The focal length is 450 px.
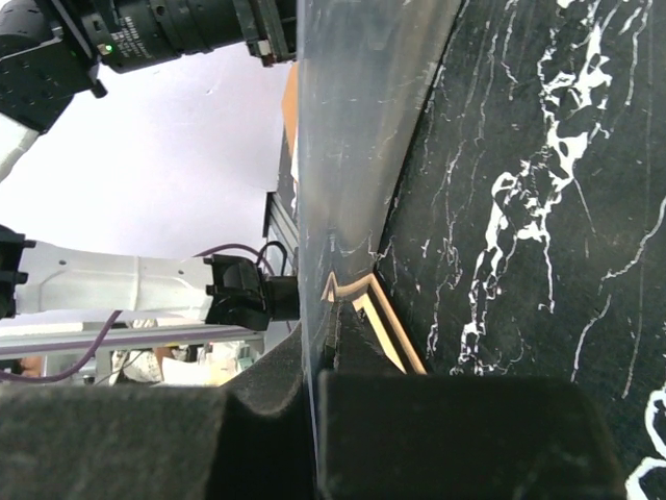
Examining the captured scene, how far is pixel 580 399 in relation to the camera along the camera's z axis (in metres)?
0.03

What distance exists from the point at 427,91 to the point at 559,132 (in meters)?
0.15

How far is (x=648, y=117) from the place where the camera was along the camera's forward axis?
0.19 meters

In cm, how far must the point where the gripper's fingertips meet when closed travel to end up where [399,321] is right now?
26.3

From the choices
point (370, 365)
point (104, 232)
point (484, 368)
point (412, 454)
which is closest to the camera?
point (412, 454)

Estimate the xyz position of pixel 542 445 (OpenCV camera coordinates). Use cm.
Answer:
(1.4, 1.3, 3.0)

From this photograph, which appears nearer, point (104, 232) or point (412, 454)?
point (412, 454)

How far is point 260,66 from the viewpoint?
76.3cm

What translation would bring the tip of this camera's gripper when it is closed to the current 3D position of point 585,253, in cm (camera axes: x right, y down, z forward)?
(13.0, -1.7, 7.4)

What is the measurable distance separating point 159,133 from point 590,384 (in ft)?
2.42

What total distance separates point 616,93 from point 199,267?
46.8 centimetres

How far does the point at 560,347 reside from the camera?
0.779ft

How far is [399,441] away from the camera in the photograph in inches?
1.20

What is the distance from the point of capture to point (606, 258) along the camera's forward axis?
213mm

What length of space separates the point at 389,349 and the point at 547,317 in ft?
0.57

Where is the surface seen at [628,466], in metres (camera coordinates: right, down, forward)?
(0.137, 0.100, 0.200)

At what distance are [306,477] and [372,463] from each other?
4.5cm

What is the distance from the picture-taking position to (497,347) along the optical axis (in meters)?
0.28

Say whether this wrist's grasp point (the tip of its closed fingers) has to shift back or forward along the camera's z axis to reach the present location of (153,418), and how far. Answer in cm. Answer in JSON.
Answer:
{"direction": "back", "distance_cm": 11.7}

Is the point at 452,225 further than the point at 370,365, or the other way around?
the point at 452,225

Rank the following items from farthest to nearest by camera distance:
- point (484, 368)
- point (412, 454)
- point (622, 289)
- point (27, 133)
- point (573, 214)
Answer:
point (27, 133) → point (484, 368) → point (573, 214) → point (622, 289) → point (412, 454)

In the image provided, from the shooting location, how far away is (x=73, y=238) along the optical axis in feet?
2.63

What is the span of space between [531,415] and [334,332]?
8.0 centimetres

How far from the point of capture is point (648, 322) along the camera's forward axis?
19.2cm

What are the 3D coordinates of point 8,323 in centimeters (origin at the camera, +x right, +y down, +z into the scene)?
(-56.0, 12.7, 79.8)

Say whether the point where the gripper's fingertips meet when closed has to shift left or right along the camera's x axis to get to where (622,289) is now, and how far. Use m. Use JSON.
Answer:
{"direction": "right", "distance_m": 0.137}

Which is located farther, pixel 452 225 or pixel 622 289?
pixel 452 225
